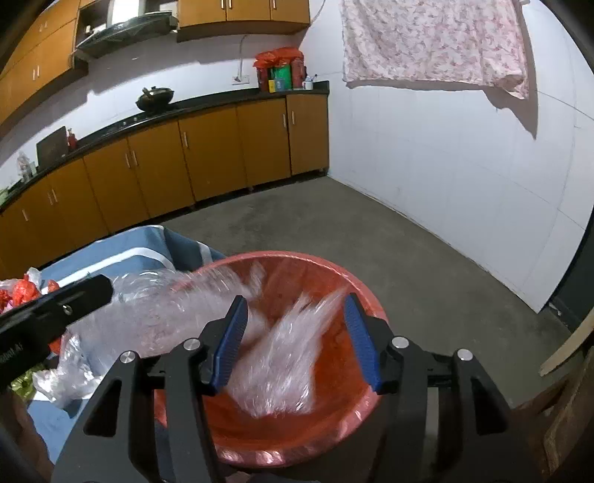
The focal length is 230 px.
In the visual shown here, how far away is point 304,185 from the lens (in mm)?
1821

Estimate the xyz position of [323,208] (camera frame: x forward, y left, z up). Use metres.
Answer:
(1.489, -0.171, 0.217)

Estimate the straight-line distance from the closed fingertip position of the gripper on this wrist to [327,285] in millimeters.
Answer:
186

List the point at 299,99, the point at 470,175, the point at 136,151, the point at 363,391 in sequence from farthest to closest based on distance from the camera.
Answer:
the point at 299,99
the point at 136,151
the point at 470,175
the point at 363,391

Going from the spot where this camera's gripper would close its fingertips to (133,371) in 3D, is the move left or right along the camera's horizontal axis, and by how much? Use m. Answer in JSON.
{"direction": "left", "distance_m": 0.057}

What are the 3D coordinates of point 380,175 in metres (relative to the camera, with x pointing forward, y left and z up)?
(1.419, -0.556, 0.442)

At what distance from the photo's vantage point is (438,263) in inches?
38.48

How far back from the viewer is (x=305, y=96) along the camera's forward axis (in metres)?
1.492

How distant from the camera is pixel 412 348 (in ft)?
0.225

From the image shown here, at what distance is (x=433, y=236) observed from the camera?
1169mm

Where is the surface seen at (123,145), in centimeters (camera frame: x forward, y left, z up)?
(107.9, 113.2, 63.3)

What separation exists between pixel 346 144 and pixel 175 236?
4.851ft

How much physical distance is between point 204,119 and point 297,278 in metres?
1.420

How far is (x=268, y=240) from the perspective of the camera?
1.231 metres

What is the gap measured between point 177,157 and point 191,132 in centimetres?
19.7

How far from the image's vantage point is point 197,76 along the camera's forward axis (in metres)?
1.459

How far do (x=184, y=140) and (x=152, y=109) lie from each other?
1.469 feet

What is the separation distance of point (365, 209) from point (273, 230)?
62.5 cm

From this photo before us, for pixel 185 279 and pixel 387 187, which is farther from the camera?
pixel 387 187

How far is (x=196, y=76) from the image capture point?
4.773ft

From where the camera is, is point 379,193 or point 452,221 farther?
point 379,193

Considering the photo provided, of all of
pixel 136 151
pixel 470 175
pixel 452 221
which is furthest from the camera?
pixel 136 151

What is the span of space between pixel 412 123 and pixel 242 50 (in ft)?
5.354

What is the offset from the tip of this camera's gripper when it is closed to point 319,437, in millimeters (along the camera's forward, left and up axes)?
(-1, -16, -113)

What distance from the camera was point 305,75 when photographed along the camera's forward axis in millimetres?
1648

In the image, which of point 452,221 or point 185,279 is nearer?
point 185,279

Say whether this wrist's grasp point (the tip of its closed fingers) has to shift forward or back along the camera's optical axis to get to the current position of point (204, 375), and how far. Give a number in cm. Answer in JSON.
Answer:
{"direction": "back", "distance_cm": 6.5}
